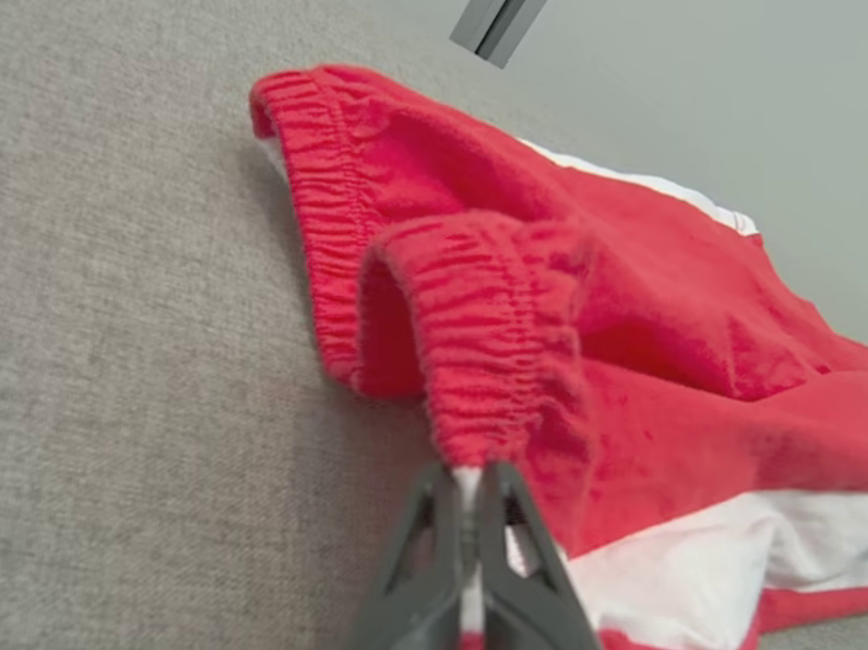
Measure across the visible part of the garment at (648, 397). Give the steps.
True size: about 19.7 cm
Opposite edges: (369, 72), (838, 617)
Size in pixels = sqrt((838 - 369)^2 + (617 - 72)^2) = 719 px
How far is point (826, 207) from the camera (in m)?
0.879
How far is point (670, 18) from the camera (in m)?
0.671
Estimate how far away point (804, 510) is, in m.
0.193
